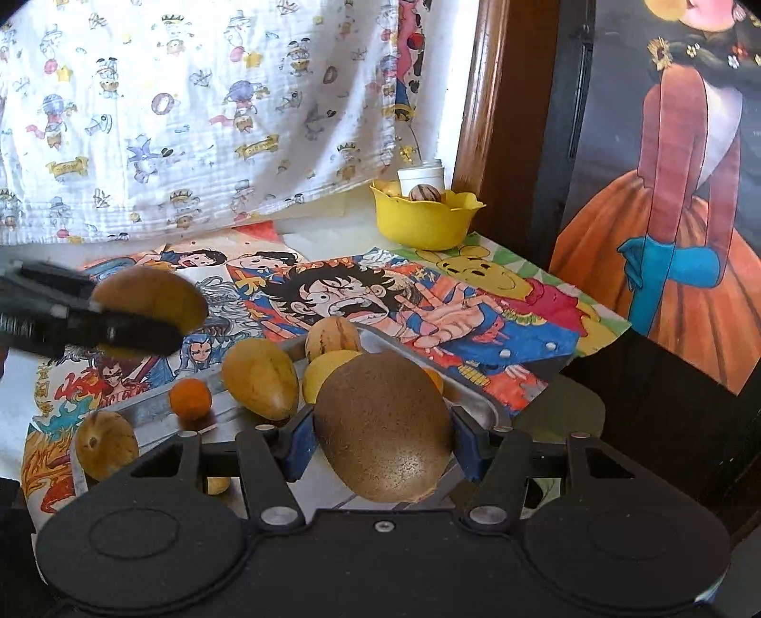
Q1. How wide does the brown kiwi-like fruit at 381,417 measure (centimetres)? No need to be exact.
A1. 5 centimeters

Q2. Give the depth of the brown round fruit at 421,191 relative to the camera. Report lengths in centimetres. No need to be exact.
A2. 53 centimeters

Q3. How much distance lies between the brown round fruit at 421,191 and the bowl at 432,226, point to point (centimetres)? No need to be exact.
A3. 6 centimeters

Q4. In this image, which is closer: the brown kiwi-like fruit at 381,417 or the metal tray?
A4. the brown kiwi-like fruit

